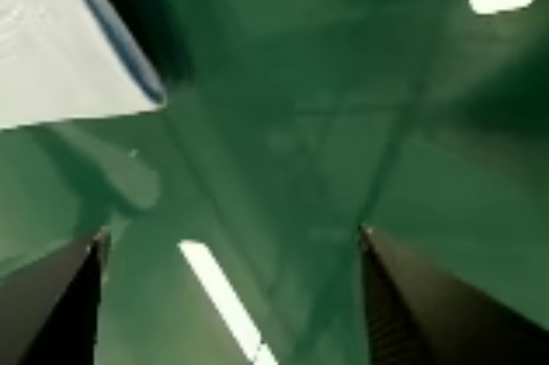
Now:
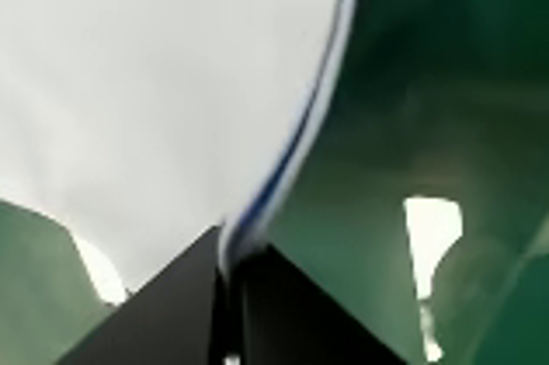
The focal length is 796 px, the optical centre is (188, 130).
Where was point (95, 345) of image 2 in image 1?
on the gripper
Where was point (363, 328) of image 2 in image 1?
on the gripper
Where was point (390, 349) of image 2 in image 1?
on the gripper
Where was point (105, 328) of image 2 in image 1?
on the gripper
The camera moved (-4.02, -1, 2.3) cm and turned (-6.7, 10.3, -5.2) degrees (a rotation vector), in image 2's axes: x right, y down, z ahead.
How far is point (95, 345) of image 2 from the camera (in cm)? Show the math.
Match in image 1: it moves with the camera, so can't triangulate
Depth ≈ 11.2 cm
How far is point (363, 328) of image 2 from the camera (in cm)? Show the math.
Match in image 1: it moves with the camera, so can't triangulate
Depth ≈ 12.1 cm
